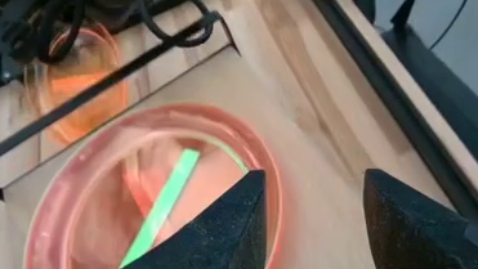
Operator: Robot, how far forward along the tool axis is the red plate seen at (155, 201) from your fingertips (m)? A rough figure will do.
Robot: 0.13
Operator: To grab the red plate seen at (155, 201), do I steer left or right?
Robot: left
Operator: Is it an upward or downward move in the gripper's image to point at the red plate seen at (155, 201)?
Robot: down
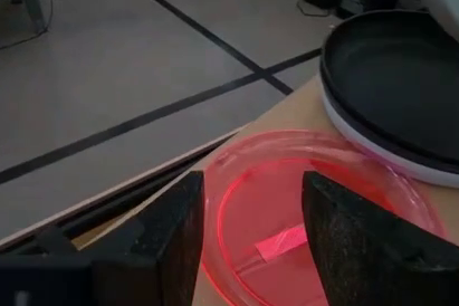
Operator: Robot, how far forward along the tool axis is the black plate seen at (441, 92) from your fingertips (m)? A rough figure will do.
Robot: 0.20
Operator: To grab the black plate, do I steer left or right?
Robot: right
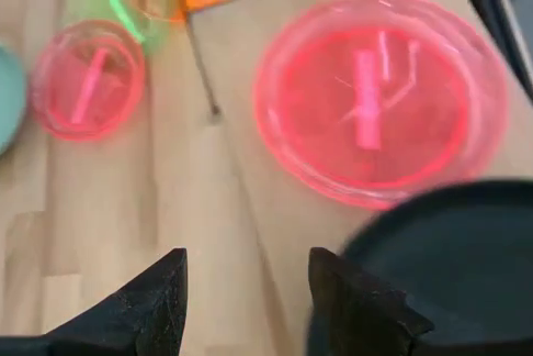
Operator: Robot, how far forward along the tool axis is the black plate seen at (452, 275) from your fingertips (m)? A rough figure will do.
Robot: 0.07
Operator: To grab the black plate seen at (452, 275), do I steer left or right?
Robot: right
